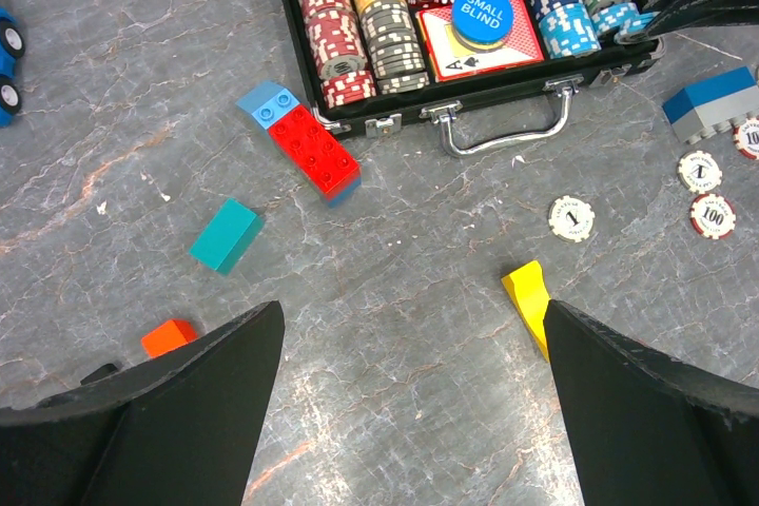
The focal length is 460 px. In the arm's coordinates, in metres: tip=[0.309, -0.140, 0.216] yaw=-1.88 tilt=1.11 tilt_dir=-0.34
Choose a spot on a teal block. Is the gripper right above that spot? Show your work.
Teal block: pixel (230, 232)
Where the gripper would land: (399, 341)
Error right in the picture ≈ -0.124 m
Error up in the picture ≈ 0.076 m
Picture right, in the arm's axes = (cos(yaw), sin(yaw)) = (cos(-1.88), sin(-1.88)) = (-0.304, -0.953)
Picture up, in the arm's axes = (-sin(yaw), cos(yaw)) = (0.953, -0.304)
Move = error right × picture right + error up × picture up = -0.124 × (-0.304, -0.953) + 0.076 × (0.953, -0.304) = (0.110, 0.095) m
Goal = tip + move = (0.309, -0.140) + (0.110, 0.095) = (0.419, -0.045) m
Distance to move = √(0.110² + 0.095²) = 0.145 m
Lined up (within 0.02 m)? 0.145 ≥ 0.02, so no
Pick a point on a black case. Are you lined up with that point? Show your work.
Black case: pixel (373, 116)
Where the gripper would land: (399, 341)
Error right in the picture ≈ -0.022 m
Error up in the picture ≈ 0.165 m
Picture right, in the arm's axes = (cos(yaw), sin(yaw)) = (cos(-1.88), sin(-1.88)) = (-0.304, -0.953)
Picture up, in the arm's axes = (-sin(yaw), cos(yaw)) = (0.953, -0.304)
Move = error right × picture right + error up × picture up = -0.022 × (-0.304, -0.953) + 0.165 × (0.953, -0.304) = (0.164, -0.029) m
Goal = tip + move = (0.309, -0.140) + (0.164, -0.029) = (0.473, -0.169) m
Distance to move = √(0.164² + (-0.029)²) = 0.167 m
Lined up (within 0.02 m)? 0.167 ≥ 0.02, so no
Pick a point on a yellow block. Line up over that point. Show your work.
Yellow block: pixel (525, 285)
Where the gripper would land: (399, 341)
Error right in the picture ≈ 0.094 m
Error up in the picture ≈ 0.041 m
Picture right, in the arm's axes = (cos(yaw), sin(yaw)) = (cos(-1.88), sin(-1.88)) = (-0.304, -0.953)
Picture up, in the arm's axes = (-sin(yaw), cos(yaw)) = (0.953, -0.304)
Move = error right × picture right + error up × picture up = 0.094 × (-0.304, -0.953) + 0.041 × (0.953, -0.304) = (0.010, -0.102) m
Goal = tip + move = (0.309, -0.140) + (0.010, -0.102) = (0.319, -0.242) m
Distance to move = √(0.010² + (-0.102)²) = 0.102 m
Lined up already (within 0.02 m)? 0.102 ≥ 0.02, so no
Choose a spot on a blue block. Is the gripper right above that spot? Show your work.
Blue block: pixel (271, 100)
Where the gripper would land: (399, 341)
Error right in the picture ≈ -0.094 m
Error up in the picture ≈ 0.166 m
Picture right, in the arm's axes = (cos(yaw), sin(yaw)) = (cos(-1.88), sin(-1.88)) = (-0.304, -0.953)
Picture up, in the arm's axes = (-sin(yaw), cos(yaw)) = (0.953, -0.304)
Move = error right × picture right + error up × picture up = -0.094 × (-0.304, -0.953) + 0.166 × (0.953, -0.304) = (0.187, 0.039) m
Goal = tip + move = (0.309, -0.140) + (0.187, 0.039) = (0.496, -0.101) m
Distance to move = √(0.187² + 0.039²) = 0.191 m
Lined up (within 0.02 m)? 0.191 ≥ 0.02, so no
